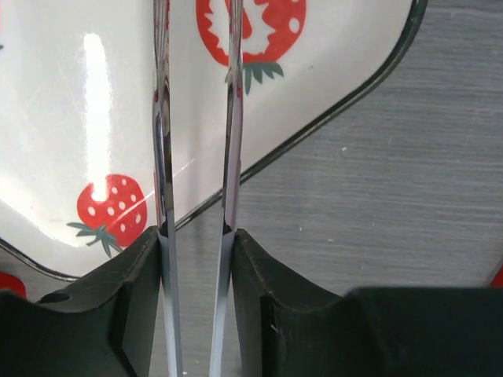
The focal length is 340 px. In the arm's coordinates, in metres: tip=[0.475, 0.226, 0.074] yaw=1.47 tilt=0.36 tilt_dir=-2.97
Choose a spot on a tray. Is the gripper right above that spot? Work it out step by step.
Tray: at (12, 80)
Going straight down, the gripper lands at: (205, 179)
Gap right in the image: about -0.099 m
Gap up in the image: about 0.053 m
Image right, in the arm's axes = (cos(yaw), sin(yaw)) = (cos(1.47), sin(1.47)) = (0.101, 0.995)
Image up, in the arm's axes = (-sin(yaw), cos(yaw)) = (-0.995, 0.101)
Move = gap right * image right + gap up * image up = -0.099 * (0.101, 0.995) + 0.053 * (-0.995, 0.101) = (-0.063, -0.093) m
Goal = tip + move = (0.475, 0.226) + (-0.063, -0.093) = (0.412, 0.133) m
Distance to move = sqrt((-0.063)^2 + (-0.093)^2) = 0.112 m
Lined up (within 0.02 m)? 0.112 >= 0.02, so no
